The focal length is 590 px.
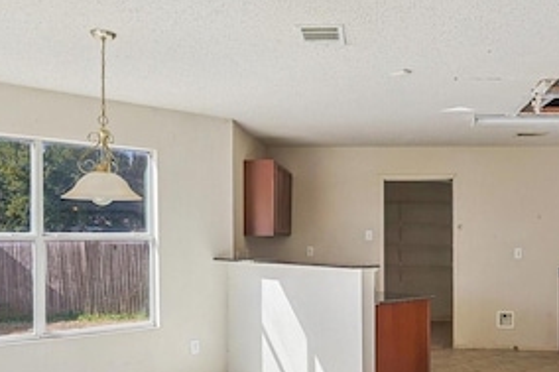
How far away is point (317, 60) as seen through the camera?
3.56m

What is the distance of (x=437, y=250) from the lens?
9.01 m

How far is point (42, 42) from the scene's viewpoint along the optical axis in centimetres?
339

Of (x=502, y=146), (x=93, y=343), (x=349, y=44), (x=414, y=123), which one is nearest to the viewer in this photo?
(x=349, y=44)

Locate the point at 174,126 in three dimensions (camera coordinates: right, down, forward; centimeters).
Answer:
(-85, -47, 506)

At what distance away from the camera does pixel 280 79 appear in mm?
4028

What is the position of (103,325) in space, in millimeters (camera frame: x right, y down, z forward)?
(-1348, 1098, 4662)

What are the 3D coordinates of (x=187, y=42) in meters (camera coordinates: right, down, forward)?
(-0.47, -0.75, 3.31)

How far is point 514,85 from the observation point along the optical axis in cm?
401

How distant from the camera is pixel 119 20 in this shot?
302 cm

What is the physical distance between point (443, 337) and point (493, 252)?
4.83ft

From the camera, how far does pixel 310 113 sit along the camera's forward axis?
507cm

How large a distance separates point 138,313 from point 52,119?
1.63 metres

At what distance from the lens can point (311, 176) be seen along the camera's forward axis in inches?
273

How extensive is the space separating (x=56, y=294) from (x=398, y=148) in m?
4.00

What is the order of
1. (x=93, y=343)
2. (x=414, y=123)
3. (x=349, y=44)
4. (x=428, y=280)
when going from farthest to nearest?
(x=428, y=280)
(x=414, y=123)
(x=93, y=343)
(x=349, y=44)

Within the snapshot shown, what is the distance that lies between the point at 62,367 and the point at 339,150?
3.81m

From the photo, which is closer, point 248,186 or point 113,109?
point 113,109

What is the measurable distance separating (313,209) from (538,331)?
2936 mm

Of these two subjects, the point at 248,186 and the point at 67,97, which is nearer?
the point at 67,97

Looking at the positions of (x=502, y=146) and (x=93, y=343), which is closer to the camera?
(x=93, y=343)

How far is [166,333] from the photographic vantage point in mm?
4894

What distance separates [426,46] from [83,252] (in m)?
2.97
